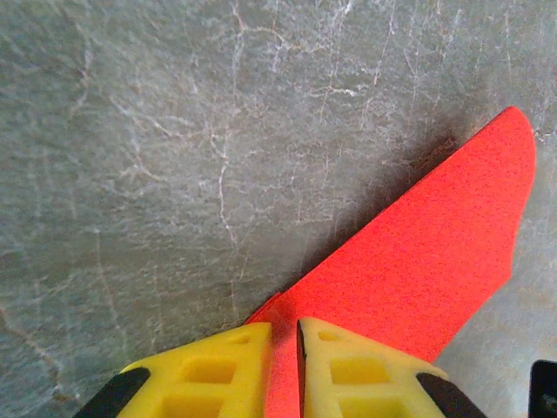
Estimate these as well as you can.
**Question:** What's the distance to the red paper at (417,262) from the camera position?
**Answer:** Around 12.5 cm.

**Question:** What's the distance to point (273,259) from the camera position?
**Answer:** Around 8.8 cm.

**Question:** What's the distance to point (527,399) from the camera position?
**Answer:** Around 35.7 cm.

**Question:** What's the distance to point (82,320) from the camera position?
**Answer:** Around 6.4 cm.

